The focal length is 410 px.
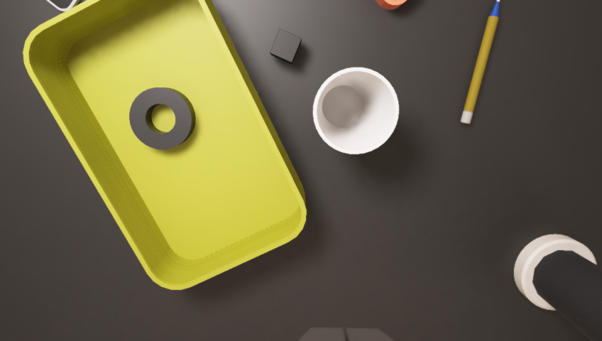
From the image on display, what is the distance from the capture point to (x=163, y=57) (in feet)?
1.48

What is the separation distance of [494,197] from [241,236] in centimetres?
30.2

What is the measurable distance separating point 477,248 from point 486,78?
0.657ft

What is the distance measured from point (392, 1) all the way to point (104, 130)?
341mm

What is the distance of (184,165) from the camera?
1.550 ft

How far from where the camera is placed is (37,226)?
48.7cm

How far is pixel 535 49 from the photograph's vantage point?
1.495 ft

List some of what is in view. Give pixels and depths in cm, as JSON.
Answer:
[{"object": "bin", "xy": [188, 184], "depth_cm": 47.7}, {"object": "block", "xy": [285, 46], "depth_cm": 42.2}, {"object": "pen", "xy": [480, 65], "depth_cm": 44.8}, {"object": "cup", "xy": [356, 110], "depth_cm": 46.2}]

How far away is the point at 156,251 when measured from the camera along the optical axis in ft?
1.50

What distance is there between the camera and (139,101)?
1.441 ft

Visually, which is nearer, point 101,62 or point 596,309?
point 596,309

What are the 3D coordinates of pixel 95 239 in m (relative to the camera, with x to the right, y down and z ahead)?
(-0.244, 0.082, 0.492)

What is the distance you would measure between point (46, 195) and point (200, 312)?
228 mm

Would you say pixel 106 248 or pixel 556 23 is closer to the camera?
pixel 556 23

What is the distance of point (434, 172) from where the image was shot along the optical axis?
0.48 m

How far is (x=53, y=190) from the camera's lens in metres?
0.48

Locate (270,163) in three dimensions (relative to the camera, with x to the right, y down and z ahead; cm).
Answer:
(-3.5, -0.9, 47.3)

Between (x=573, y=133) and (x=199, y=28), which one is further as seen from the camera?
(x=573, y=133)
